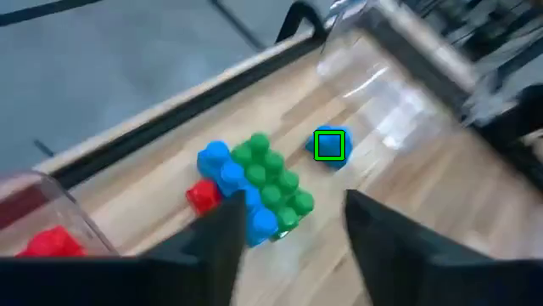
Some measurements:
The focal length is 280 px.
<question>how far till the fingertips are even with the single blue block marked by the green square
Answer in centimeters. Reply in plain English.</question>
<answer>Approx. 27.9 cm.</answer>
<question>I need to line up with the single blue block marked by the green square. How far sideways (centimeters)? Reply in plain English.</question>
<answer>Approximately 6.9 cm right.</answer>
